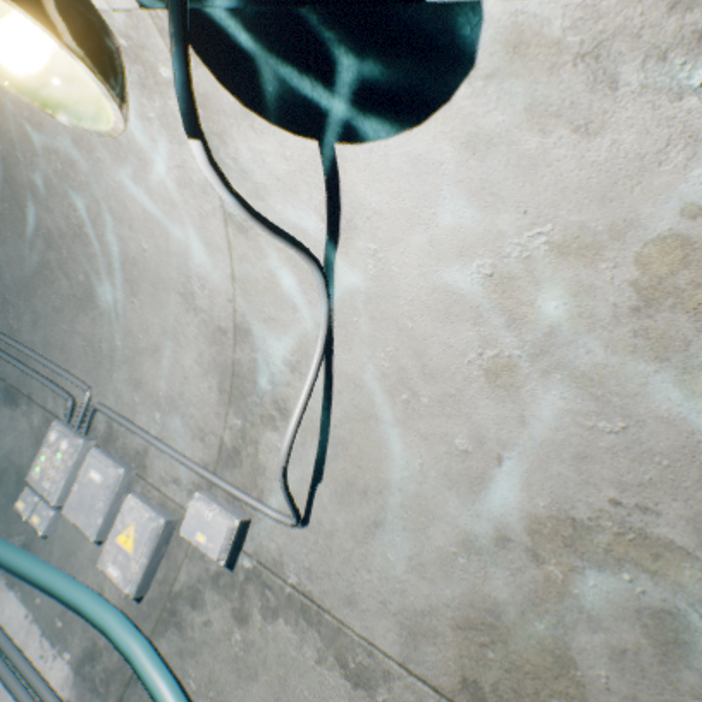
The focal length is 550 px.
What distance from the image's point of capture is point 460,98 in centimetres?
138

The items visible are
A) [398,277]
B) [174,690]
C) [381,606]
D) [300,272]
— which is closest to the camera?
[398,277]

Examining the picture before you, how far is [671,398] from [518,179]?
751 mm

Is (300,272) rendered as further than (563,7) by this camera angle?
Yes

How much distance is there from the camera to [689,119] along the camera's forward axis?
115 centimetres

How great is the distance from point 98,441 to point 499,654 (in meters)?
2.40

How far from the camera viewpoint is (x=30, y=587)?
325 cm

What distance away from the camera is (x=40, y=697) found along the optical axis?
2.91 m

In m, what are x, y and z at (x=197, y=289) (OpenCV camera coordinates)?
(-0.77, -0.32, 2.68)

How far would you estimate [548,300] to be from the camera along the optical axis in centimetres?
167

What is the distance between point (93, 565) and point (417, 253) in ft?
8.43

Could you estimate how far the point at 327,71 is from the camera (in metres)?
1.53

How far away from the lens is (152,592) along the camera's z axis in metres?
2.92

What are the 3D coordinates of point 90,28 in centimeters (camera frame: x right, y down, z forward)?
(-47, -58, 90)

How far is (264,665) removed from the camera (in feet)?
8.51

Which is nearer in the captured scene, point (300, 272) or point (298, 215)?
point (298, 215)

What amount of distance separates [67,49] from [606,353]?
5.08ft

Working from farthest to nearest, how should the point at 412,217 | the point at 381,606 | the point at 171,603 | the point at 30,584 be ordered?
the point at 30,584 > the point at 171,603 > the point at 381,606 > the point at 412,217

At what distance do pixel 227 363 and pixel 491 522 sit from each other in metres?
1.38

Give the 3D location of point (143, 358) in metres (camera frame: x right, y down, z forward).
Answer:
(-1.19, 0.03, 3.08)

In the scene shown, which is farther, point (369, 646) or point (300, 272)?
point (369, 646)

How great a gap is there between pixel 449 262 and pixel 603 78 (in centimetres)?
73

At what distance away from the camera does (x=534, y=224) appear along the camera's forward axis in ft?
5.06
